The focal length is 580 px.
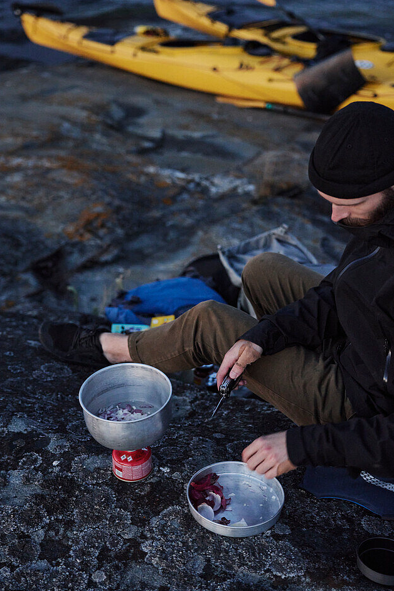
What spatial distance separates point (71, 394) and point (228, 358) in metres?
1.03

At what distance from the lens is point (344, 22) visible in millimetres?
15313

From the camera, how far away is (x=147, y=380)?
2346mm

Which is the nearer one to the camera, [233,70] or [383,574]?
[383,574]

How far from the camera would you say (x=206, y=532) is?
6.85 feet

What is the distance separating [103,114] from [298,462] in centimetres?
743

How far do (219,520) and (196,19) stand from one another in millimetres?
11293

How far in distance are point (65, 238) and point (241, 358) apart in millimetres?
3213

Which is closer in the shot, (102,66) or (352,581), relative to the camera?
(352,581)

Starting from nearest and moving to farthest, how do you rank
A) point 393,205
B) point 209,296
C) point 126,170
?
1. point 393,205
2. point 209,296
3. point 126,170

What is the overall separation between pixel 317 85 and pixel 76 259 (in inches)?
187

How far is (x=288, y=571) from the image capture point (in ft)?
6.39

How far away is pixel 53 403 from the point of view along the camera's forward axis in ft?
9.15

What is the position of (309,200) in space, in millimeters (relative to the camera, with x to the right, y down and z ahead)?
(1168, -981, 5996)

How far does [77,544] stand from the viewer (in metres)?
2.03

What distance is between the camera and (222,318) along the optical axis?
2.40m

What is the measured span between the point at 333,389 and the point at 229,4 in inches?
634

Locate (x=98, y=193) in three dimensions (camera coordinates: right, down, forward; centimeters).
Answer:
(-97, -100, 570)

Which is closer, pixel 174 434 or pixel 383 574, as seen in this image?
pixel 383 574

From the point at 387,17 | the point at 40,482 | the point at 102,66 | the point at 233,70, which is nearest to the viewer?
the point at 40,482

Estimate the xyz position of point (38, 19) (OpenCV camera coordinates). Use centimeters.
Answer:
(-298, -518, 1098)

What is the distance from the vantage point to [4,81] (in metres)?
9.91

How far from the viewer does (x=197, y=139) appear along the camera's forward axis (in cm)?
812
